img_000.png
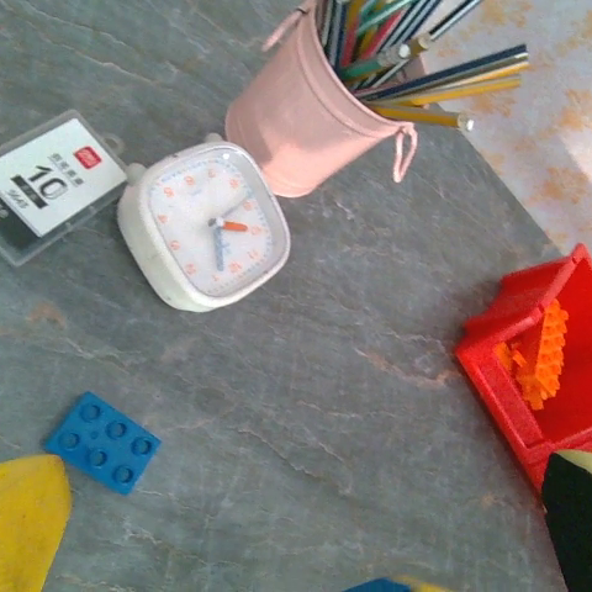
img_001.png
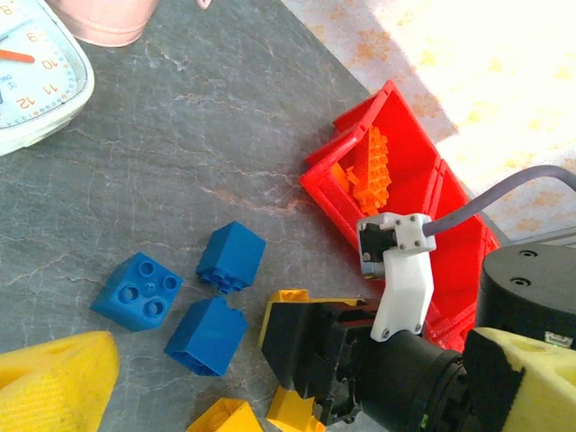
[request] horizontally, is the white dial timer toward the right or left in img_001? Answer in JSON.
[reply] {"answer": "left"}
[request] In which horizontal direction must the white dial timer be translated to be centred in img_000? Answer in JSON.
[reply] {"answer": "right"}
